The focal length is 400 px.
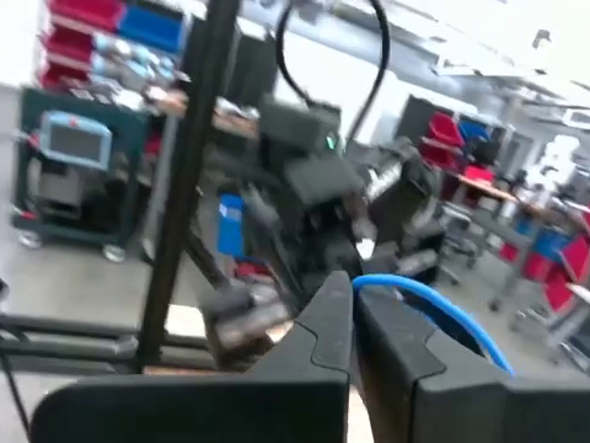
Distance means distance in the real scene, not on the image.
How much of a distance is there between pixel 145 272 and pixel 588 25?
5219 mm

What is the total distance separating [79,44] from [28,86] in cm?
167.5

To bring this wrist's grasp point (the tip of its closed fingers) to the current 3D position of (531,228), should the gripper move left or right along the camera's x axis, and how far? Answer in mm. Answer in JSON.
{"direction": "right", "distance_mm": 2038}

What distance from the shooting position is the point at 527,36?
468.4 centimetres

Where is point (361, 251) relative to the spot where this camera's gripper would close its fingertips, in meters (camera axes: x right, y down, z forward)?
(0.027, 0.000, 0.146)

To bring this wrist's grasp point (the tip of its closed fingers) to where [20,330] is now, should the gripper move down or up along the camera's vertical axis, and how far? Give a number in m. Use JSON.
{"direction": "down", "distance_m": 0.145}

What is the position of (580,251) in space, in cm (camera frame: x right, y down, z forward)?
(212.7, 22.4, 282.7)

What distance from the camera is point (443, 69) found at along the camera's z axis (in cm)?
506.9

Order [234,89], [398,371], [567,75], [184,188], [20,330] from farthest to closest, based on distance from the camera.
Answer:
[567,75]
[234,89]
[20,330]
[184,188]
[398,371]

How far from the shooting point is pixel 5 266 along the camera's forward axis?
6.786 ft

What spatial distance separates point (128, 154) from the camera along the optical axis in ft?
7.353

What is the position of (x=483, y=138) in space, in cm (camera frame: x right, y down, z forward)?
(230.7, -101.4, 473.2)

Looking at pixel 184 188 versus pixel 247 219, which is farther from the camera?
pixel 184 188

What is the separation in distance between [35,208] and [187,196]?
87.81 inches

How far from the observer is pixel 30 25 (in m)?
4.741

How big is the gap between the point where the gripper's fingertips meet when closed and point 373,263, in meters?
0.143

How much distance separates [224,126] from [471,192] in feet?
9.482

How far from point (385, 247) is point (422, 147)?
484.6 centimetres

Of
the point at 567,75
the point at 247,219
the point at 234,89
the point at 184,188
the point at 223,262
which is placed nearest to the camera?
the point at 247,219

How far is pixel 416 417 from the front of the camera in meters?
0.059

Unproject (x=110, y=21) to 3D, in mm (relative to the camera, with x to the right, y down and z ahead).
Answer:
(-1596, -1728, 3505)

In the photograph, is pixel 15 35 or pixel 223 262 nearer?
pixel 223 262

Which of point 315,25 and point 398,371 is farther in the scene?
point 315,25

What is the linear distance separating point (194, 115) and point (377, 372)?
492 mm

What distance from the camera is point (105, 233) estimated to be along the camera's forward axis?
2407mm

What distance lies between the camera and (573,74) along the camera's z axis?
4.525 meters

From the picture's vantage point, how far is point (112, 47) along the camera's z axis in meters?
2.115
